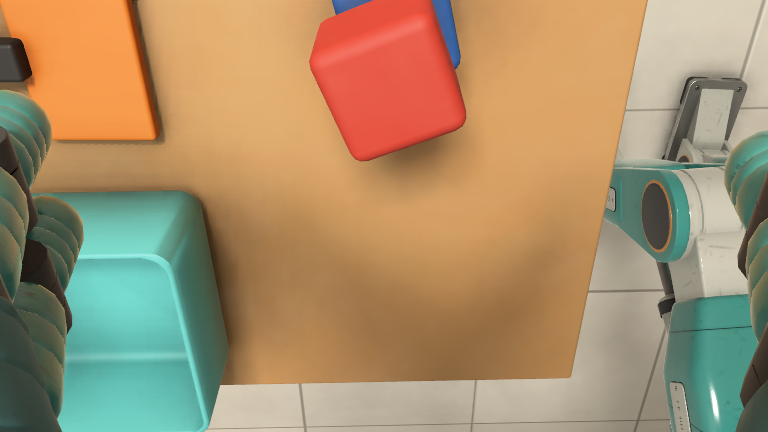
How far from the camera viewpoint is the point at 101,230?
0.266 meters

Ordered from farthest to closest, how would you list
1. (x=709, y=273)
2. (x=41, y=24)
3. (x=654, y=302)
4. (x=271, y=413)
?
(x=271, y=413) → (x=654, y=302) → (x=709, y=273) → (x=41, y=24)

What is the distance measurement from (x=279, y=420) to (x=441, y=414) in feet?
1.262

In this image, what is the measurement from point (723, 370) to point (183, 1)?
60.5cm

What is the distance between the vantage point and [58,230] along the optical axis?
0.406 feet

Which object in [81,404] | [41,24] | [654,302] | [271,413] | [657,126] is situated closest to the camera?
[41,24]

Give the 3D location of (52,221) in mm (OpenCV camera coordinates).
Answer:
(-66, 1, 125)

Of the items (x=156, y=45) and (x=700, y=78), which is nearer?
(x=156, y=45)

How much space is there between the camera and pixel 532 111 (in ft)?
0.918

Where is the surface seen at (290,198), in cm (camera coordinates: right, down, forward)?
(-4.5, -0.8, 30.2)

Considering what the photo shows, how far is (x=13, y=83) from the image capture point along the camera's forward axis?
0.269 meters

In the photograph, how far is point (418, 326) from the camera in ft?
1.137

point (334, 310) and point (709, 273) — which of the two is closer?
point (334, 310)

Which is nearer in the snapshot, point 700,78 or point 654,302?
point 700,78

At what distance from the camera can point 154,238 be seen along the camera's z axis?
26.0 centimetres

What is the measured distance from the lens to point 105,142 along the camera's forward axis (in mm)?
285

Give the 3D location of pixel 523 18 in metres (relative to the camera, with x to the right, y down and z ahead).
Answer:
(0.057, -0.081, 0.258)

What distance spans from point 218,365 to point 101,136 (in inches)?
5.02

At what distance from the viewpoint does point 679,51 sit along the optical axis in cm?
103.3

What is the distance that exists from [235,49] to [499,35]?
11.0 centimetres

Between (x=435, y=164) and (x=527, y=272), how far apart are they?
0.267ft

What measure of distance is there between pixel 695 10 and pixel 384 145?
986 millimetres

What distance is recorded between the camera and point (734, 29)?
101.5 centimetres
